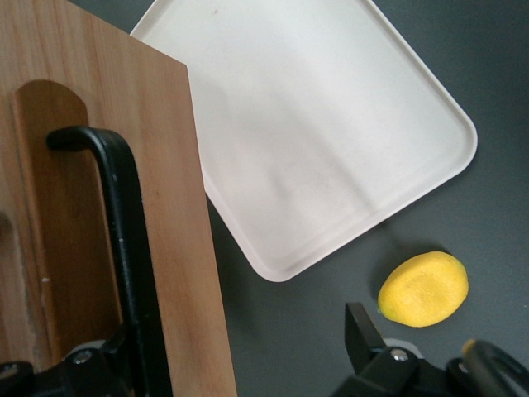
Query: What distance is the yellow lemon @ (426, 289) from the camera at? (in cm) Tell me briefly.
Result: Depth: 28.5 cm.
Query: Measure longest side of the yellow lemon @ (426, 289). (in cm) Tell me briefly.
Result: About 8.3 cm.
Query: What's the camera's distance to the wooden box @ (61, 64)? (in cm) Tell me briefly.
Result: Estimated at 14.7 cm.
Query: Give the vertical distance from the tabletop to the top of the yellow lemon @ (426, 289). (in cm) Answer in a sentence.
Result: It reaches 3.8 cm.
